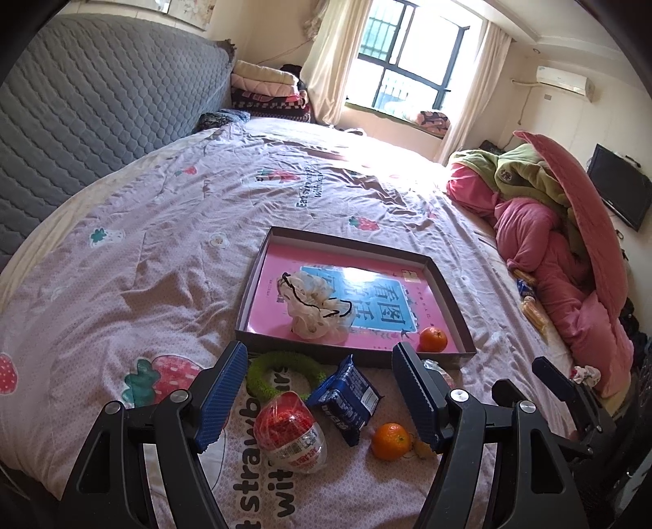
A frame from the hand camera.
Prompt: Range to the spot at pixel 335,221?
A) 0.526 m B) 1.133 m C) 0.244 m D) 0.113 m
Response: A)

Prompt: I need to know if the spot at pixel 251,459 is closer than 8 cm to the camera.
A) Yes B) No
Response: B)

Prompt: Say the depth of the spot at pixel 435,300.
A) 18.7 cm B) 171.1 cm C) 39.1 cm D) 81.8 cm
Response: C)

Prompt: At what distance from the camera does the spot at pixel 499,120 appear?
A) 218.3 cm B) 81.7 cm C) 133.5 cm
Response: A)

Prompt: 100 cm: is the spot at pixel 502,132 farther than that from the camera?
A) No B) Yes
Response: B)

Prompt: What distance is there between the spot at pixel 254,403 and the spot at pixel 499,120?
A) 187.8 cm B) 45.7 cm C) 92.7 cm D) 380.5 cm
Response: D)

